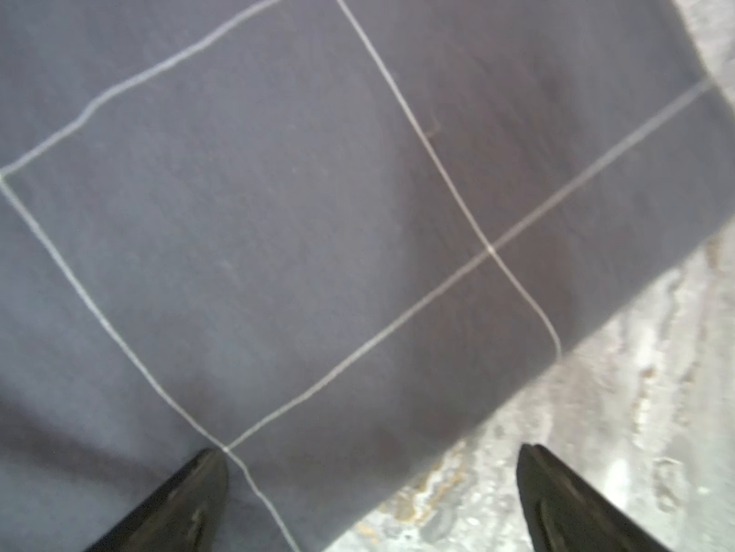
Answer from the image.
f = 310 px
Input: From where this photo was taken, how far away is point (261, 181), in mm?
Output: 92
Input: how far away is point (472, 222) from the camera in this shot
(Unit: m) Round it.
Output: 0.10
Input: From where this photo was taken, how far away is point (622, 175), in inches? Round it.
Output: 4
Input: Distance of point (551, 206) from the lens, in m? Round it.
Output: 0.11
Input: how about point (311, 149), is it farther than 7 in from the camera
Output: no
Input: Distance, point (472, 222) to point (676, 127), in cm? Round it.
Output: 8
